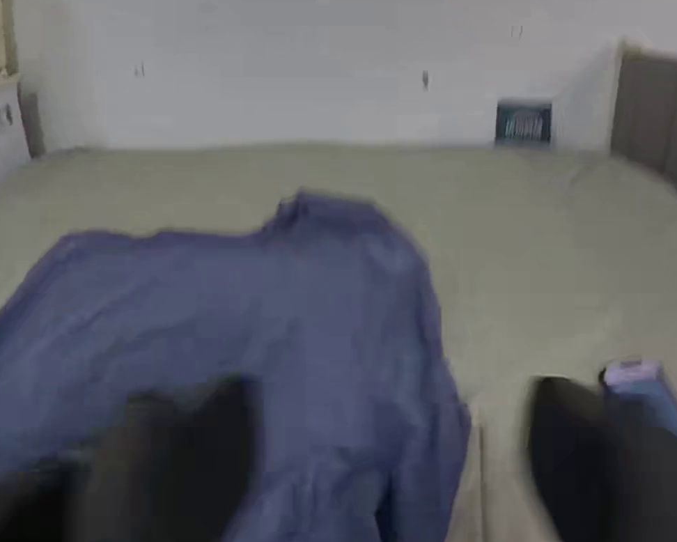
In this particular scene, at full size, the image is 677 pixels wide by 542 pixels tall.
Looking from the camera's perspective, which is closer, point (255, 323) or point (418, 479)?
point (418, 479)

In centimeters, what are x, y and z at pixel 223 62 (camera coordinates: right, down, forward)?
(-38.8, -64.6, 112.1)

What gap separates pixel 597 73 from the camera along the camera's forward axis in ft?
3.033

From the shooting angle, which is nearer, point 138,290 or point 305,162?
point 138,290

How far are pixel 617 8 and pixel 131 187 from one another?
147.2 cm

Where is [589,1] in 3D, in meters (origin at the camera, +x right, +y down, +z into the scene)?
(0.728, -0.777, 0.811)

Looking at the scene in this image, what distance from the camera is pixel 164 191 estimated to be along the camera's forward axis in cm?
87.0

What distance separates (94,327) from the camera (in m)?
0.467

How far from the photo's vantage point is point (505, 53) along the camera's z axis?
3.157 feet

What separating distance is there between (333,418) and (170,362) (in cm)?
19.5

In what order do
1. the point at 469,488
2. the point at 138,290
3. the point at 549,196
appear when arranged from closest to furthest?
the point at 469,488 → the point at 138,290 → the point at 549,196

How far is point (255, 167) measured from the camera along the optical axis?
983 mm

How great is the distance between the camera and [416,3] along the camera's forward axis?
0.934m

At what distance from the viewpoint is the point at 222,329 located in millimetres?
465

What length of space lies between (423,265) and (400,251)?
1.78 inches

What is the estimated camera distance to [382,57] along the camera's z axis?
40.87 inches

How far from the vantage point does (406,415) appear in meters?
0.344

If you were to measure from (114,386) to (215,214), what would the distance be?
423 millimetres

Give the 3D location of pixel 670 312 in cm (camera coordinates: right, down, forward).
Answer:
(41.1, 7.1, 38.1)

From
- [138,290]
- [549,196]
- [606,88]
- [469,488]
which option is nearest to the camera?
[469,488]

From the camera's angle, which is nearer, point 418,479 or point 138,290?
point 418,479

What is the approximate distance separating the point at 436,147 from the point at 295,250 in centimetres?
64.3

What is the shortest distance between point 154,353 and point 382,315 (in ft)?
0.884
